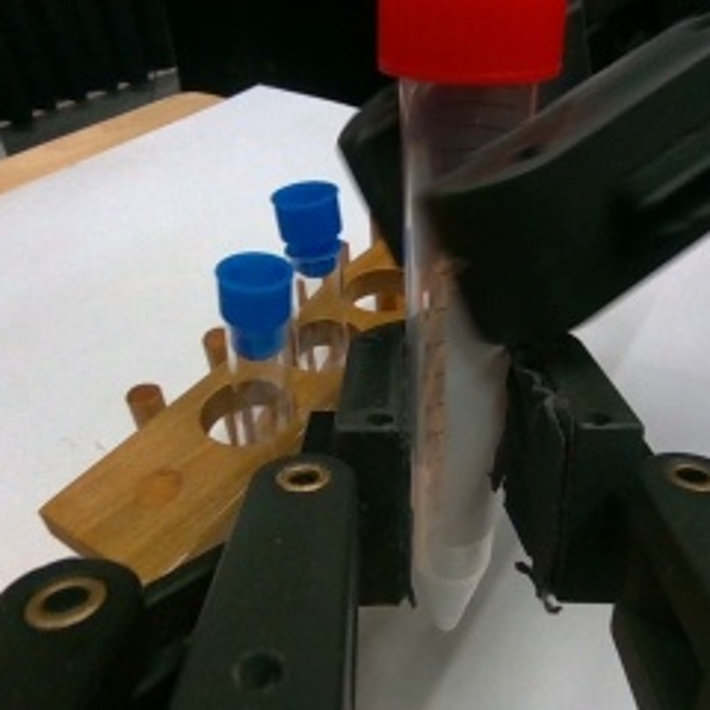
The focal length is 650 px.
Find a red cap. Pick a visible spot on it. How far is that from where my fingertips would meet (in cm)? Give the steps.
Where the fingertips would meet: pixel (454, 399), depth ≈ 11.4 cm
Red cap: pixel (448, 39), depth ≈ 6.6 cm
Forward = object depth − fingertip depth = 6.6 − 11.4 = -4.8 cm
Right of the fingertips ≈ -0.5 cm
Down from the fingertips ≈ -4.0 cm
Distance = √(forward² + right² + down²) = √((-4.8)² + (-0.5)² + (-4.0)²) = 6.3 cm
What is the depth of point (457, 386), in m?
0.088
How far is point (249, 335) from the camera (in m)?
0.137
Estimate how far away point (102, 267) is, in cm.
35.8
